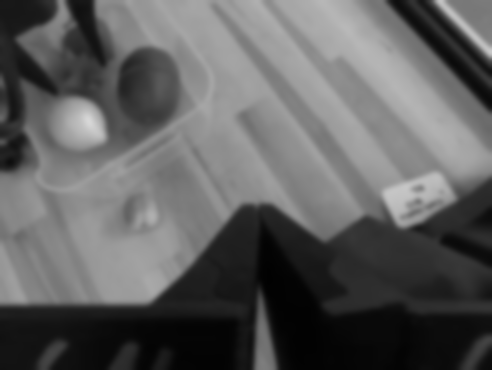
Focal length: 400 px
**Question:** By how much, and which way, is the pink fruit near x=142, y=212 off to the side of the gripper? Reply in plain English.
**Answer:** Compared with the fingertips, the pink fruit near x=142, y=212 sits off to the side by 3 inches to the left.

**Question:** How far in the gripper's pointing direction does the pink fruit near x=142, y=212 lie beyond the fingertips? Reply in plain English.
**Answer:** The fingertips would come level with the pink fruit near x=142, y=212 after a forward move of 8 inches.

